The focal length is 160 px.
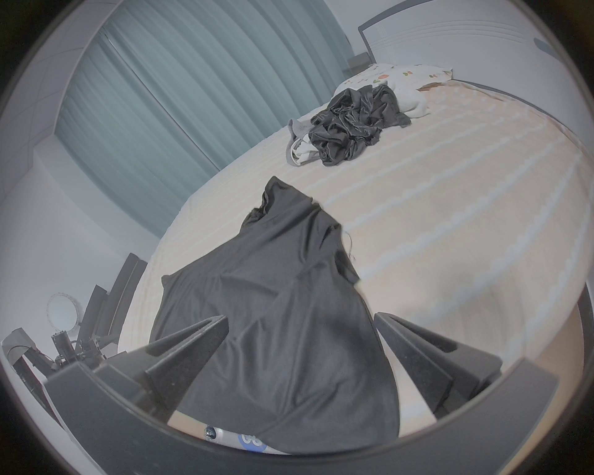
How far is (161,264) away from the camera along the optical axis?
654mm

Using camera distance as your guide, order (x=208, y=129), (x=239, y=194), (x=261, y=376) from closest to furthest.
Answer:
(x=261, y=376) → (x=239, y=194) → (x=208, y=129)

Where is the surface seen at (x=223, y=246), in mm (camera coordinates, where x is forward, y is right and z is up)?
(380, -184, -21)

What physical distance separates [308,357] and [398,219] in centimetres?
20.7

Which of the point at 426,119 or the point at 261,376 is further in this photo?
the point at 426,119

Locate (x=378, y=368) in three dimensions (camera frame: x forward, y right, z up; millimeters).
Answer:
(110, 73, -117)

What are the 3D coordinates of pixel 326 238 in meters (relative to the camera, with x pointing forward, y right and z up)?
(0.237, 0.044, -0.001)

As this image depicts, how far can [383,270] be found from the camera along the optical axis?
6.72 inches

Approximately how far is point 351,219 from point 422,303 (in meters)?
0.15

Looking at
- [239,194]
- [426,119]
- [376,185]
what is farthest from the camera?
[239,194]

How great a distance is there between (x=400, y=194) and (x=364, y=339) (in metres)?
0.21

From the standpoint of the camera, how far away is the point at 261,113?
1.22 m

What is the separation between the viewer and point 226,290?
276 millimetres

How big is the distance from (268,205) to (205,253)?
0.24 metres

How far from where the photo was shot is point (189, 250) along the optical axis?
516 mm

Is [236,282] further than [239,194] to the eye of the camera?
No

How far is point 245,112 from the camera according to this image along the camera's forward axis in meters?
1.20

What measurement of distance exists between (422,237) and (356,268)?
9.2 cm

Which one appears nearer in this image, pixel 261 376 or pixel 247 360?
pixel 261 376

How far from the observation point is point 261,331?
195mm

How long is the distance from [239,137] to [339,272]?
1658 millimetres

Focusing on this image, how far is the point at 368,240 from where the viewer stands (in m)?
0.20

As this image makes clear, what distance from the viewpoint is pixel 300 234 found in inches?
10.48
